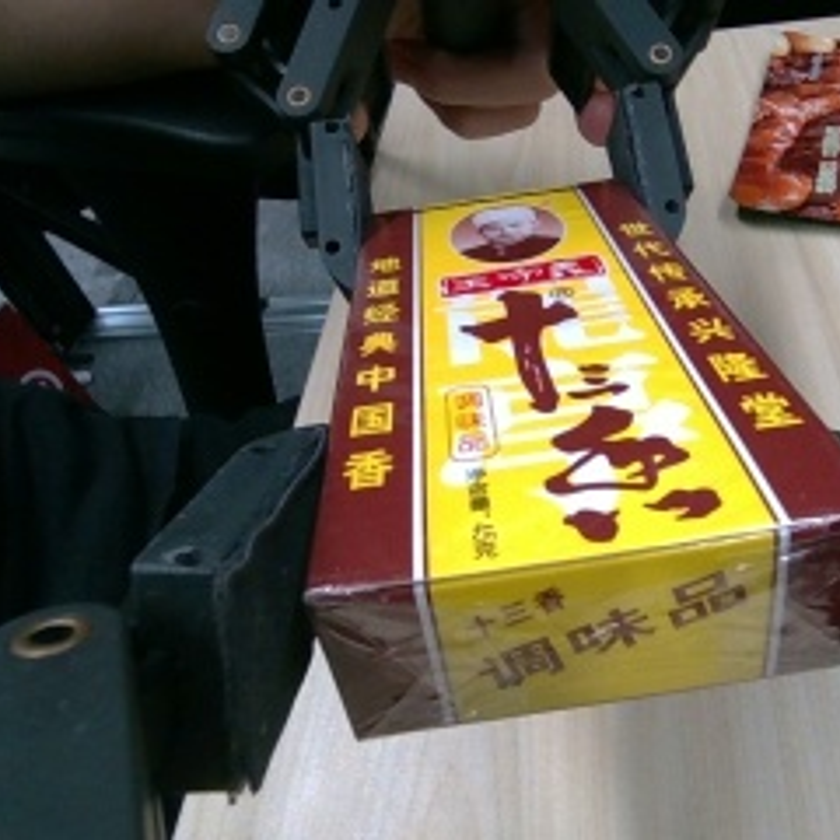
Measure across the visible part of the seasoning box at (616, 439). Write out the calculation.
Physical size ≈ 5.4 cm
Opposite edges: (328, 483), (809, 411)
Size in the image = √((809 - 328)² + (483 - 411)²) = 486 px
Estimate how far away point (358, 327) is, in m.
0.127
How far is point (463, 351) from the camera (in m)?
0.101
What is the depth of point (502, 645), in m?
0.075
